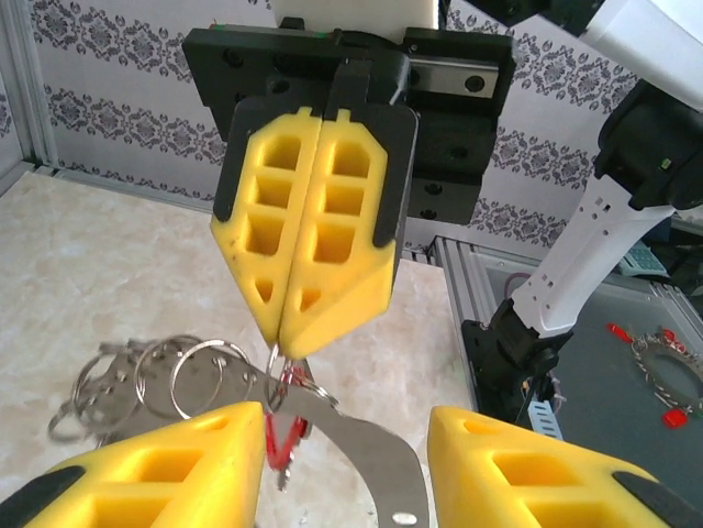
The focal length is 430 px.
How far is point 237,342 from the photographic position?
0.56 m

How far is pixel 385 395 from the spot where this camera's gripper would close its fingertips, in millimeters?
484

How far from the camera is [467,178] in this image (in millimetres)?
158

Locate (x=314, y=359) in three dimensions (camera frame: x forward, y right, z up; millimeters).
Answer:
(568, -39, -120)

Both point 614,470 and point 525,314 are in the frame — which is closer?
point 614,470

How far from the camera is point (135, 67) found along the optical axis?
0.65m

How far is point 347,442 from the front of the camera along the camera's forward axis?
4.77 inches

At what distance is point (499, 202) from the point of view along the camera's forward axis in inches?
31.25

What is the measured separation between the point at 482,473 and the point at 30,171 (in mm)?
854

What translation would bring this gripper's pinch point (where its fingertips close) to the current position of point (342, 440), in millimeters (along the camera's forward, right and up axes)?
(27, -1, -14)

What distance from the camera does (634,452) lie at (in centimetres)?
59.8

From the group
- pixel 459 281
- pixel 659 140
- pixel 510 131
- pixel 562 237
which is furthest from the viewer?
pixel 459 281

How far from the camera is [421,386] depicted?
1.913 ft

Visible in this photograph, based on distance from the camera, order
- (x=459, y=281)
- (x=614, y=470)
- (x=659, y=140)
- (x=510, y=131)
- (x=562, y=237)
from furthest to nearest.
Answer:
(x=459, y=281), (x=510, y=131), (x=562, y=237), (x=659, y=140), (x=614, y=470)

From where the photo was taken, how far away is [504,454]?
7.1 cm

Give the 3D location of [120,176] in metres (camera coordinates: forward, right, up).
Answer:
(0.783, -0.408, 0.166)

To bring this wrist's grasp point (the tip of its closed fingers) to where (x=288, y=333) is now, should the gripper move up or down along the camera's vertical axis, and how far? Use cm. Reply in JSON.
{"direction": "up", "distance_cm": 1.7}

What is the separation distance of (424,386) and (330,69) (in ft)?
1.70

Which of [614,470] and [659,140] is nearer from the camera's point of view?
[614,470]

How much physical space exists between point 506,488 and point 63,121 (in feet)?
2.84

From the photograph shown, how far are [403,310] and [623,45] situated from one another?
1.577 feet

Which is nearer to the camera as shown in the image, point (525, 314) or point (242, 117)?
point (242, 117)

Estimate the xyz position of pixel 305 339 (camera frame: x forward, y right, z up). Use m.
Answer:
(0.114, -0.010, -0.019)

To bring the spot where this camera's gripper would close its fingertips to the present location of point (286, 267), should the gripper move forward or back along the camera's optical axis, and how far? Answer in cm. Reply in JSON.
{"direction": "forward", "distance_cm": 1.9}

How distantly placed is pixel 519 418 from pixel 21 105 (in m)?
0.87

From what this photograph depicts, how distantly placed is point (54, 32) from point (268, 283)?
0.74m

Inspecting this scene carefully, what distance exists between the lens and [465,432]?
3.03 inches
